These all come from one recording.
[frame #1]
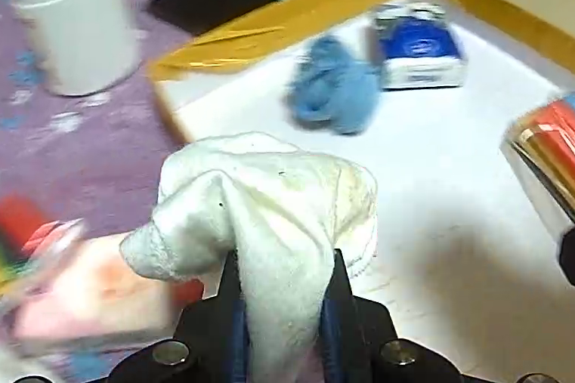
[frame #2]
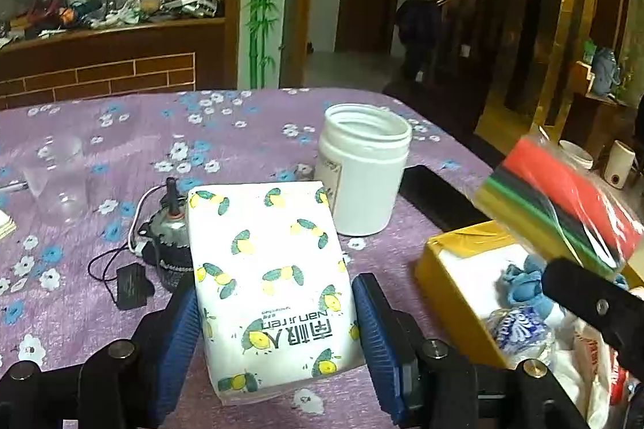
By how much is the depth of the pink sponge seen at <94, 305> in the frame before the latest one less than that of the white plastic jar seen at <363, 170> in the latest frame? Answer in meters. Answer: 0.100 meters
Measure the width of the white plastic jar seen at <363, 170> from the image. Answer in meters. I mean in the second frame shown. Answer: ~0.073 meters
